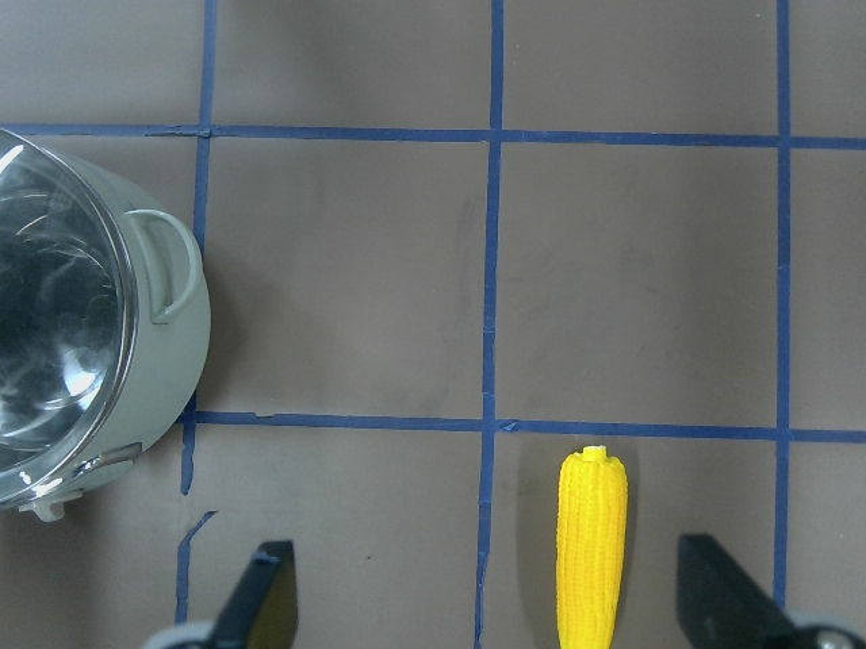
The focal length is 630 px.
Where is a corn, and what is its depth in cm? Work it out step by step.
Position in the image: (593, 487)
Opposite edges: (556, 546), (623, 549)
Size in pixels = √((623 − 556)² + (549 − 546)²) = 67 px
True size ≈ 4.9 cm
Distance from the camera = focal length × true size ÷ size in pixels = 630 × 4.9 ÷ 67 = 46.1 cm
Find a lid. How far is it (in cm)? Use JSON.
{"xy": [64, 262], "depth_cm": 47.0}
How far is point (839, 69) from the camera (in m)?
0.507
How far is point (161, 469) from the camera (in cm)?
51.2
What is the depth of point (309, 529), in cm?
50.8
